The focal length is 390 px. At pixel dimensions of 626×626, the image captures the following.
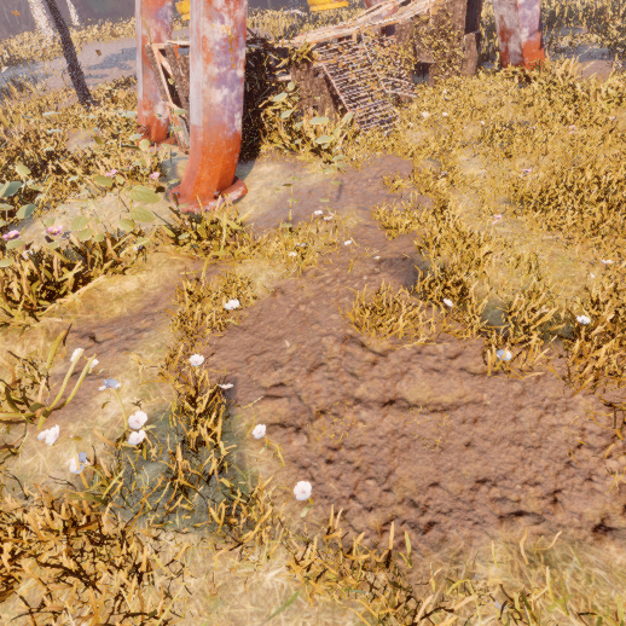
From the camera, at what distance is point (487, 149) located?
12.6m

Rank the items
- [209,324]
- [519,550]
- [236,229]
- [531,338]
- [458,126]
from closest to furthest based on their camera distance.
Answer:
[519,550]
[531,338]
[209,324]
[236,229]
[458,126]

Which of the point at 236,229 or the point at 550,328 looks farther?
the point at 236,229

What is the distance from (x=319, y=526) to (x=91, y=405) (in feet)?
12.1

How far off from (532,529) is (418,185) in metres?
9.15

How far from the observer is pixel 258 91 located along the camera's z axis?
1341 cm

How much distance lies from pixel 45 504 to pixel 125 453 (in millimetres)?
1018

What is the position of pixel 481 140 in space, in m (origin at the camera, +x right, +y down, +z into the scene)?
(5.49, -5.68, 12.71)

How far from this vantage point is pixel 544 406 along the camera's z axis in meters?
5.20

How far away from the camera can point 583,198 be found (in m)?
9.25

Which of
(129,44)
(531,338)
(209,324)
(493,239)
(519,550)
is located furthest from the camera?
(129,44)

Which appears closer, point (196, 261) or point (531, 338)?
point (531, 338)

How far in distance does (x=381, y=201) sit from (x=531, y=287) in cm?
494

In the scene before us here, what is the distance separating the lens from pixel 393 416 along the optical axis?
5.35 metres

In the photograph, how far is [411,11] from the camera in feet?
49.9

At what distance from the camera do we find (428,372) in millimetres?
5777

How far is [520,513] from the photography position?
14.5ft

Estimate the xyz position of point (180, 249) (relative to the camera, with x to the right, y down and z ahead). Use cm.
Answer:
(-328, -158, 926)

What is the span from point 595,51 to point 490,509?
2183cm

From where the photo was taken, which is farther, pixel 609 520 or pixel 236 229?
pixel 236 229

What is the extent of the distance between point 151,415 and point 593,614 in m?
5.09

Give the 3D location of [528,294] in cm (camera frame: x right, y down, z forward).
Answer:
(343, -32, 640)

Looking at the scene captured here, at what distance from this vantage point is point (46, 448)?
5.18 metres
